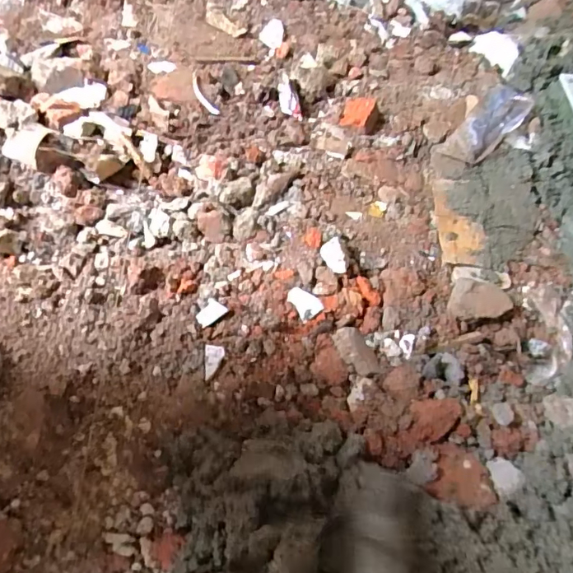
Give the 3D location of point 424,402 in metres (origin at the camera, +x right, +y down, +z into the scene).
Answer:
(0.141, 0.119, 0.504)

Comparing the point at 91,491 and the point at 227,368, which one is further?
the point at 227,368

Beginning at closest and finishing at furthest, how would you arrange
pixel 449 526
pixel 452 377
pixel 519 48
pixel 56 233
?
pixel 449 526, pixel 452 377, pixel 56 233, pixel 519 48

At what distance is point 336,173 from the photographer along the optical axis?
0.673 metres

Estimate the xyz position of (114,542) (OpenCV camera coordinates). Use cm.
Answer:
(-15.7, 23.3, 44.9)

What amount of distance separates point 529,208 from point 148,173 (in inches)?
20.38

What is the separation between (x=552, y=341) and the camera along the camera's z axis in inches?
22.51

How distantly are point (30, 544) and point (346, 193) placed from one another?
51.8cm

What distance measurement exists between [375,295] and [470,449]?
0.636 feet

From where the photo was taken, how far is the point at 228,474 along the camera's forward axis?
449 millimetres

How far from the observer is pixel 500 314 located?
569 millimetres

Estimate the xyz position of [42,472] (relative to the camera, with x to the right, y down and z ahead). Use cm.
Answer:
(-23.4, 17.8, 47.2)

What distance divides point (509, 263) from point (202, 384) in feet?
1.321

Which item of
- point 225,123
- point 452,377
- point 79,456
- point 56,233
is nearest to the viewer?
point 79,456

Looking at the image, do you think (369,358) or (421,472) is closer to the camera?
(421,472)

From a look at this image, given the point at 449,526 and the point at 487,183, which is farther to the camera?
the point at 487,183

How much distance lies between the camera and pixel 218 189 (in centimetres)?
64.7

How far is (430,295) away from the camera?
586mm

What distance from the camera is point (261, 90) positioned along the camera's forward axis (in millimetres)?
782

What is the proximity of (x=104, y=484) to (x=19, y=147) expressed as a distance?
0.456 m

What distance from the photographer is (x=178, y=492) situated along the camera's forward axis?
0.470 m

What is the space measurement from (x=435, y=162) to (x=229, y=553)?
554mm

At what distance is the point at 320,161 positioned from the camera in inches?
26.82
